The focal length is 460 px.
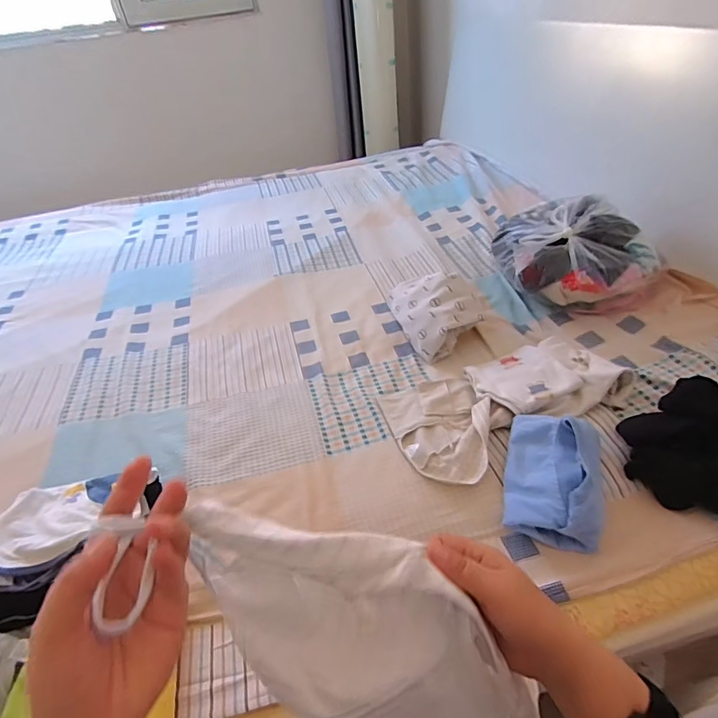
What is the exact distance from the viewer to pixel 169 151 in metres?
2.38

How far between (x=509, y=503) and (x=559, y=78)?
1268 mm

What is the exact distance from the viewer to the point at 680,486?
55.9 cm

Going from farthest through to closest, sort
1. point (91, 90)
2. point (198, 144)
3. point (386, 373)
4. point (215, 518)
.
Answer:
point (198, 144) > point (91, 90) > point (386, 373) > point (215, 518)

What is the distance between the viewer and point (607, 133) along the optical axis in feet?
3.95

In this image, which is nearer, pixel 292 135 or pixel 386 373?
pixel 386 373

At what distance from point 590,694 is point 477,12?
182.3 centimetres

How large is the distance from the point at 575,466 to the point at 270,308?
68.6cm

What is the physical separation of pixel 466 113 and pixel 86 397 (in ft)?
5.24

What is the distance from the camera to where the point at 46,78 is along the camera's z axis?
6.715ft

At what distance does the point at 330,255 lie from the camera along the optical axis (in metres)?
1.17

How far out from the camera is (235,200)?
1559 millimetres

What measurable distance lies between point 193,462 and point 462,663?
48.6 cm

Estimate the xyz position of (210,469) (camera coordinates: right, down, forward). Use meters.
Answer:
(-0.221, 0.165, 0.681)

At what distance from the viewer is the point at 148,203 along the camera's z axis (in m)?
1.63

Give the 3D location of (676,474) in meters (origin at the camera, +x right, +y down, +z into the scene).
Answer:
(0.388, 0.142, 0.558)

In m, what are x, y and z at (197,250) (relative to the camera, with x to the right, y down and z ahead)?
(-0.450, -0.301, 1.270)

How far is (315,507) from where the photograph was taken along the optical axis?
61.8 cm

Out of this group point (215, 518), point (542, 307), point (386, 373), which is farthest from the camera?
point (542, 307)

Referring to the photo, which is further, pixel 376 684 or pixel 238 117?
pixel 238 117

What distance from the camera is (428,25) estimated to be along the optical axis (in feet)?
6.53

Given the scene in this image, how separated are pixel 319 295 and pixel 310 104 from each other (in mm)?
1664

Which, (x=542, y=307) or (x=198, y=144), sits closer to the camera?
(x=542, y=307)
